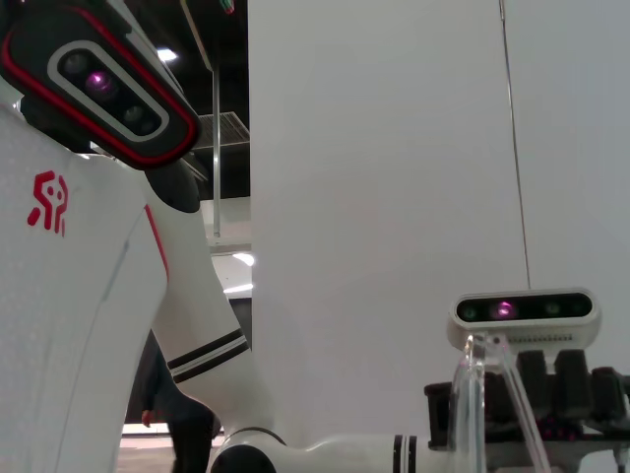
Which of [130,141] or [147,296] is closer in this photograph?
[130,141]

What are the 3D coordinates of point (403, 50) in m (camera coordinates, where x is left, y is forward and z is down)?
(-0.118, 0.870, -0.274)

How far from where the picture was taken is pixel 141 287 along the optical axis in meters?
0.378

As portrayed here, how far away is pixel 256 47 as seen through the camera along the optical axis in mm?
912

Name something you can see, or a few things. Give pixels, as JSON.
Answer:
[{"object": "glasses", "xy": [471, 394]}]

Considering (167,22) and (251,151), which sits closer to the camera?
(251,151)

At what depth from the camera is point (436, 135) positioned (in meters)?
0.832

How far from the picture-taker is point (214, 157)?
12.517ft

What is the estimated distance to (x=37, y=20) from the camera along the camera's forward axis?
0.228 meters

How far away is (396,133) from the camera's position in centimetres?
84.3

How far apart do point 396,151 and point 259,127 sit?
0.675 ft

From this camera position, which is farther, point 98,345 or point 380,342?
point 380,342

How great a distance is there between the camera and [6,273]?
24.2 centimetres

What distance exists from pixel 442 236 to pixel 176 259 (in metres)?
0.444

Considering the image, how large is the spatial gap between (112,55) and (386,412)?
2.003 ft

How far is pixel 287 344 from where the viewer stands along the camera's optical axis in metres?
0.800

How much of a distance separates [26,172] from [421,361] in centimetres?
60.0

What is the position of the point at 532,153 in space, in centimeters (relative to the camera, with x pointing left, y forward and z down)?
(-28.2, 80.4, -11.5)
